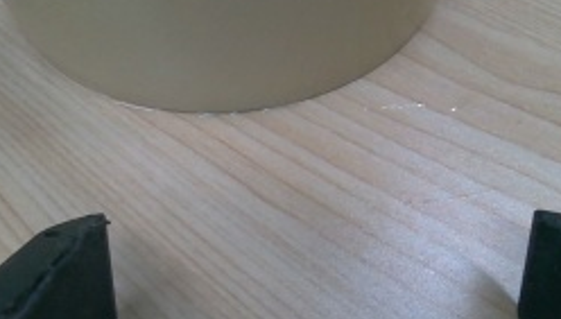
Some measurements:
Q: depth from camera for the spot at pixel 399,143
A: 4.7in.
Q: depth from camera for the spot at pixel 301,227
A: 4.3in.
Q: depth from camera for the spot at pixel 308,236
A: 4.2in.
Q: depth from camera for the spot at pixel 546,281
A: 3.1in.
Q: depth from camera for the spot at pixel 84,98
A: 5.0in.
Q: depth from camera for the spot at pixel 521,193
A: 4.5in.
